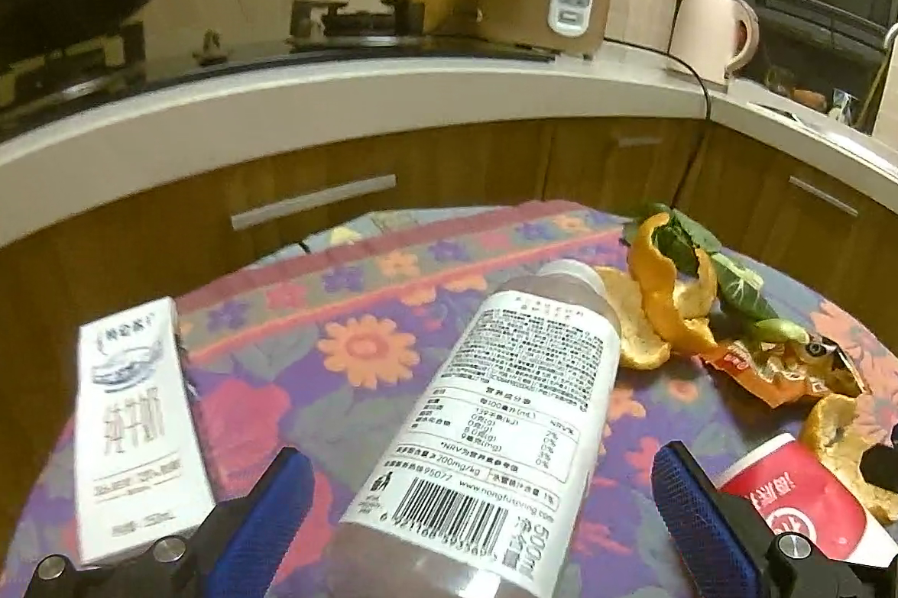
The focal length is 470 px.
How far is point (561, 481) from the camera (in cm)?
12.2
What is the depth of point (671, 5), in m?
1.12
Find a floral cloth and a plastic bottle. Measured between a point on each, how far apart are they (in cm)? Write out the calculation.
Floral cloth: pixel (316, 352), depth ~ 23.5 cm
Plastic bottle: pixel (448, 548), depth ~ 10.0 cm
Difference across the image ~ 8.8 cm
Depth difference = 23.5 - 10.0 = 13.5 cm
Total distance = sqrt(difference across the image**2 + depth difference**2) = sqrt(8.8**2 + 13.5**2) = 16.1 cm
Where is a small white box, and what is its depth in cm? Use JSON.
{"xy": [138, 466], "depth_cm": 12.6}
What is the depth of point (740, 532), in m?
0.07
